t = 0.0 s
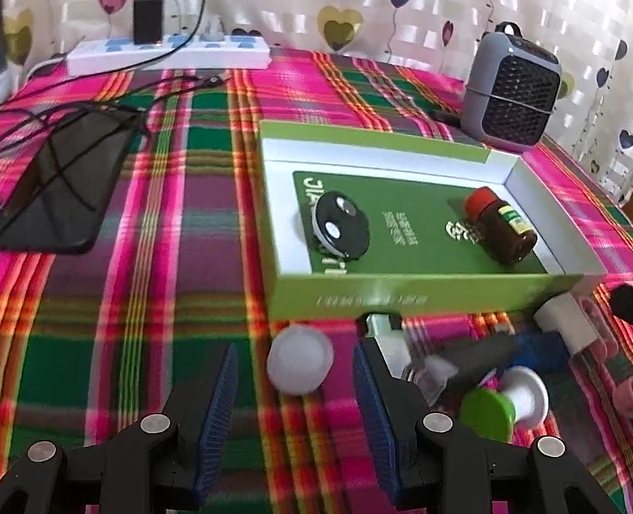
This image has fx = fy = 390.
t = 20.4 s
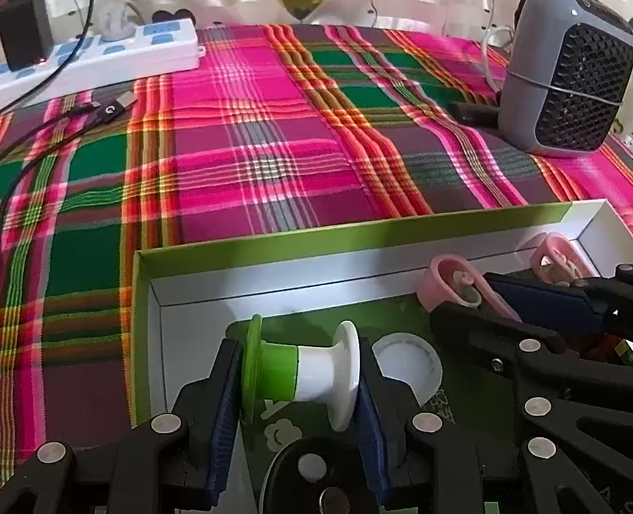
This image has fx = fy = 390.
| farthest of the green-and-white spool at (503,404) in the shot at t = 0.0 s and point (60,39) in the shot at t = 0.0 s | point (60,39) in the shot at t = 0.0 s |
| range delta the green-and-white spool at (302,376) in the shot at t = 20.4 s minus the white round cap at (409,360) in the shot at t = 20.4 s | -2.3 centimetres |
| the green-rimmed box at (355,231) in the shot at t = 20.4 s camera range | 13.9 centimetres |
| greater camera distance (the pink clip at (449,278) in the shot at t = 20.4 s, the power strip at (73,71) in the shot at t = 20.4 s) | the power strip |
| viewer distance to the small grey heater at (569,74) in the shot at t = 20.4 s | 19.6 centimetres |
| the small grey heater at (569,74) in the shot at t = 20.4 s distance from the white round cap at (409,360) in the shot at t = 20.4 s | 21.9 centimetres |
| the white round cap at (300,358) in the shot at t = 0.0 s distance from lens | 15.7 centimetres |
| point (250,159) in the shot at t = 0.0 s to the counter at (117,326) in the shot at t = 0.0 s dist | 16.4 centimetres |
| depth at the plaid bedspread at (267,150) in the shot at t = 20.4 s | 21.2 centimetres |
